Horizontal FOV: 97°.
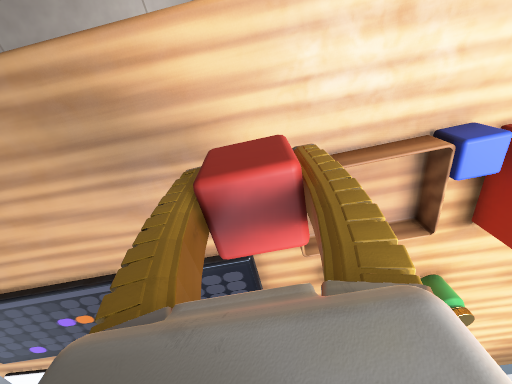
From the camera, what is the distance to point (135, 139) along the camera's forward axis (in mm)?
332

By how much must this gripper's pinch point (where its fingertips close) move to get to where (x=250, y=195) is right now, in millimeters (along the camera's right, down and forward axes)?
(0, 14, -47)

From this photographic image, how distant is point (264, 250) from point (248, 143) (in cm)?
7.2

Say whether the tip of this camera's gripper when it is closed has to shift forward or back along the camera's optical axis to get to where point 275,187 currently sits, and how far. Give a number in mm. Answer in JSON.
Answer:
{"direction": "back", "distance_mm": 49}

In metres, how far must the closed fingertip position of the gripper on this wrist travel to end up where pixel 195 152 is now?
0.203

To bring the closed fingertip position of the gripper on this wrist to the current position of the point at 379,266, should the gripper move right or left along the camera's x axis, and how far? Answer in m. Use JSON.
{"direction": "right", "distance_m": 0.037}

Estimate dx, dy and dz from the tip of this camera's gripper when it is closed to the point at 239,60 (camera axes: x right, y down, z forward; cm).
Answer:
(-1.8, -15.5, 11.8)

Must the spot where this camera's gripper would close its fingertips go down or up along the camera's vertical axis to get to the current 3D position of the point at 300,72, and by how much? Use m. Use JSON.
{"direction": "up", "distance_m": 0.144}

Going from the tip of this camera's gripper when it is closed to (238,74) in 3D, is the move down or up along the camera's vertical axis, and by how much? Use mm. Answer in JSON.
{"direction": "up", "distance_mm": 141}

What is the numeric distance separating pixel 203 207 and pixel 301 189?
0.055m

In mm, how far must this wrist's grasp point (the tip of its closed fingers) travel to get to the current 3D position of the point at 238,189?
50

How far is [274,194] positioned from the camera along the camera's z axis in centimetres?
12.1

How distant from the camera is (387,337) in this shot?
3.8 centimetres

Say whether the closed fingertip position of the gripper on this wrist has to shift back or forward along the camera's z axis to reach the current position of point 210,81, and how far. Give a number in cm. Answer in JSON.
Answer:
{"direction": "forward", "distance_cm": 12.9}

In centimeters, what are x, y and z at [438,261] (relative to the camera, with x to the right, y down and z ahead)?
(38.1, 14.5, 47.2)

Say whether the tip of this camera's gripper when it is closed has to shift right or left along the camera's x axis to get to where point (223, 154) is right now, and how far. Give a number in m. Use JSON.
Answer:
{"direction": "left", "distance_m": 0.018}

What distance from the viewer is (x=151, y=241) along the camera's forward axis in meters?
0.096

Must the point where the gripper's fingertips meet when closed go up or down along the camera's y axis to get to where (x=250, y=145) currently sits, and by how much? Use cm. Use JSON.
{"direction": "up", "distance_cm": 1.9}

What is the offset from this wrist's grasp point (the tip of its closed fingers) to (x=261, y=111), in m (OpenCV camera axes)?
(0.010, -0.101, 0.149)

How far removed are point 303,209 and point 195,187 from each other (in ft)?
0.200
